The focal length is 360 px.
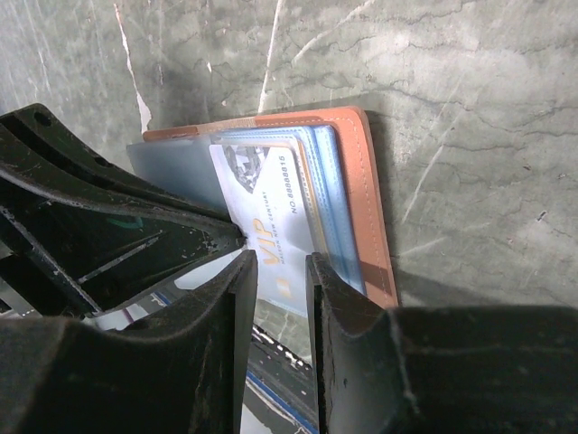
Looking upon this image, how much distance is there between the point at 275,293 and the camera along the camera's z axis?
19.0cm

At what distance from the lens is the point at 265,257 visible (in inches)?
7.02

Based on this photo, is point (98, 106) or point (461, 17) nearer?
point (461, 17)

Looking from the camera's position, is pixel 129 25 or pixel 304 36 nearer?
pixel 304 36

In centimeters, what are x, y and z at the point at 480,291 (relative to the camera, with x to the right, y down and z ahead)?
(6.1, 2.5, 11.7)

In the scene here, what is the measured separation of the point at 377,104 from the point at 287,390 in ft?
0.682

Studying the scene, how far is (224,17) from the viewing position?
0.147 m

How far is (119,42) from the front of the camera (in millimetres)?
215

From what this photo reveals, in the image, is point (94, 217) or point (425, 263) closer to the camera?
point (425, 263)

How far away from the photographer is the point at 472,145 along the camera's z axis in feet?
0.329

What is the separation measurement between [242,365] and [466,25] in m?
0.115

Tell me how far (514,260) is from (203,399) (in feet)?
0.307

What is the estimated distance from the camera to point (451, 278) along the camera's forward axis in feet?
0.401

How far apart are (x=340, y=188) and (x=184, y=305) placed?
0.223ft

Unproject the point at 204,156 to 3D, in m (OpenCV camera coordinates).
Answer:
(-0.046, -0.029, 0.178)

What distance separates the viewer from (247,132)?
150 millimetres

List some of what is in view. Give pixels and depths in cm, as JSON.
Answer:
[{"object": "white VIP card", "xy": [271, 217], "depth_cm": 16.1}]

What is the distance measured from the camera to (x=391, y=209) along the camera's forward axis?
0.128 metres
